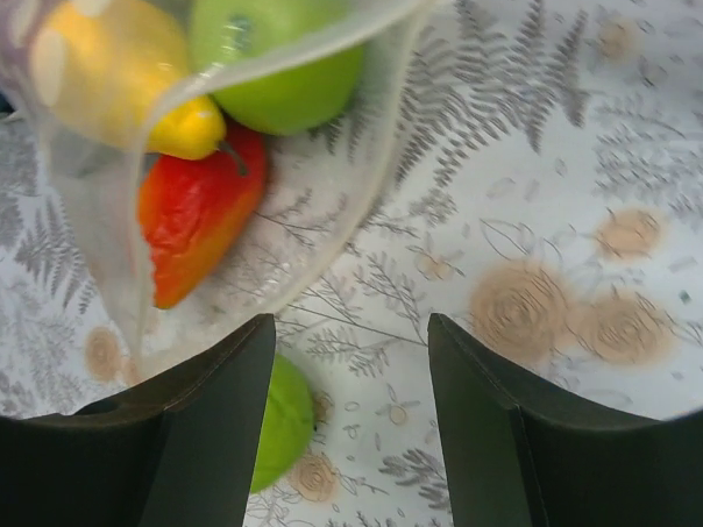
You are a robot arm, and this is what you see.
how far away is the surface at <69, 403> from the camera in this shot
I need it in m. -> 0.35 m.
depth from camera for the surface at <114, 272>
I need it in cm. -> 33 cm.
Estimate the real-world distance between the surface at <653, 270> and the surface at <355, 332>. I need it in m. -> 0.14 m.
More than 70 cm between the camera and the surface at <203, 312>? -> No.
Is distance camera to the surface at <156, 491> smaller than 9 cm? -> Yes.
